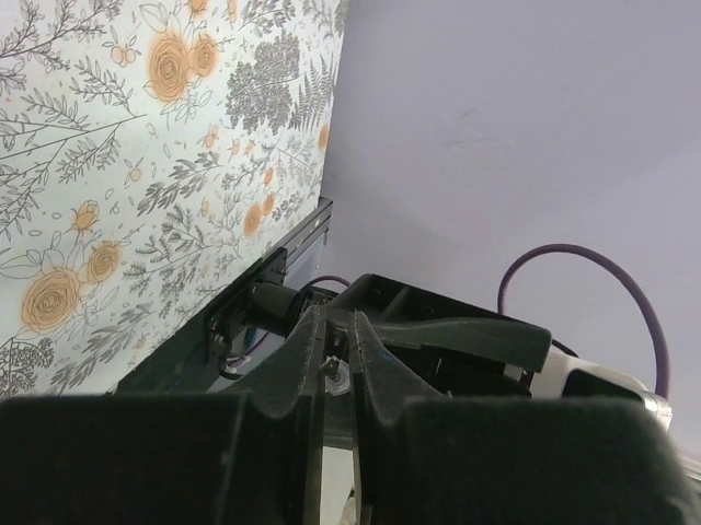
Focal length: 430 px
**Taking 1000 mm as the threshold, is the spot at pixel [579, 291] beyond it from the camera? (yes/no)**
No.

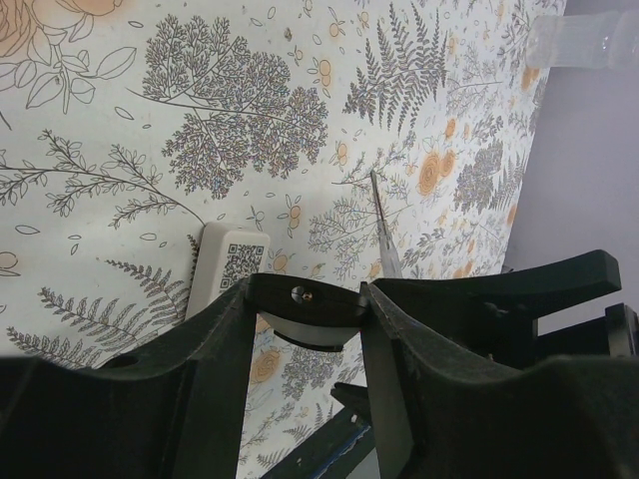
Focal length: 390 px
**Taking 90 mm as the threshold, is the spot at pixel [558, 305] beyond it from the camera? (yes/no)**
Yes.

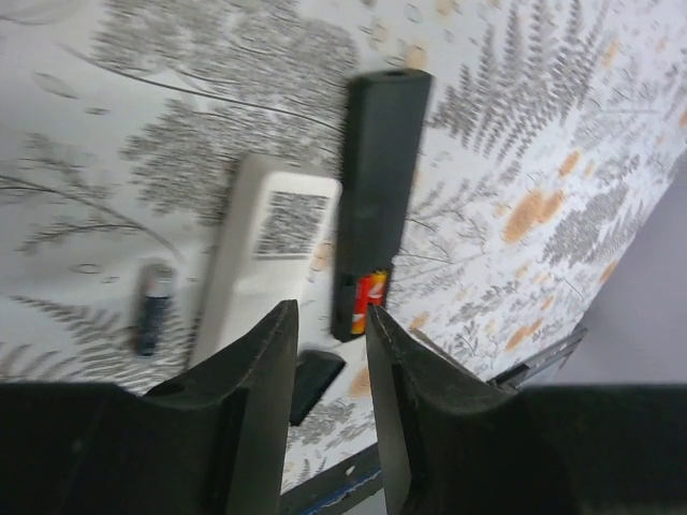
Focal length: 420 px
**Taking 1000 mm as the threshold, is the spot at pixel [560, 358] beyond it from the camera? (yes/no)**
No.

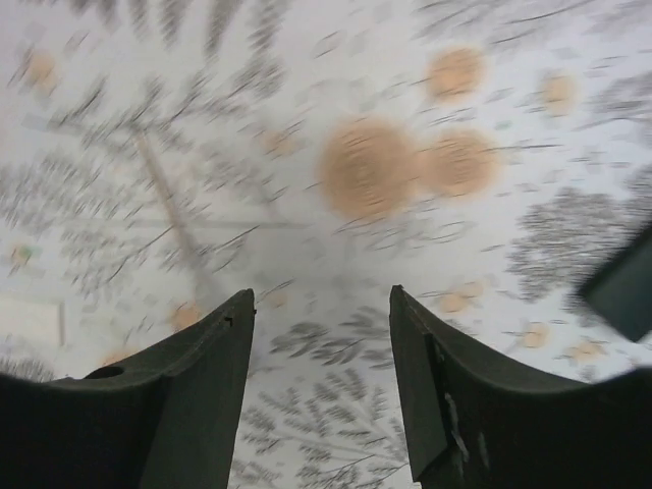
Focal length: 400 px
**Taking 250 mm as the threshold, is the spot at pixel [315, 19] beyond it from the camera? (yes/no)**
No.

